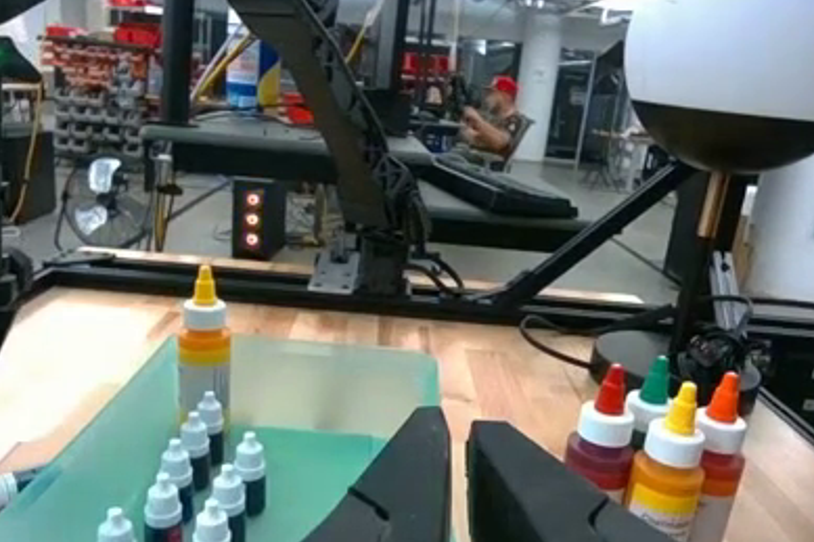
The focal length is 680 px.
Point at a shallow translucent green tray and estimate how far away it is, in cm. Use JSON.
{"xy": [325, 398], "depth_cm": 58.7}
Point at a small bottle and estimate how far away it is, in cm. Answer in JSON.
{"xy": [664, 476], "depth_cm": 35.7}
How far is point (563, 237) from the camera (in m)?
1.781
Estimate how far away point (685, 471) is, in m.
0.358
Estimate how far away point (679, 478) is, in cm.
35.7
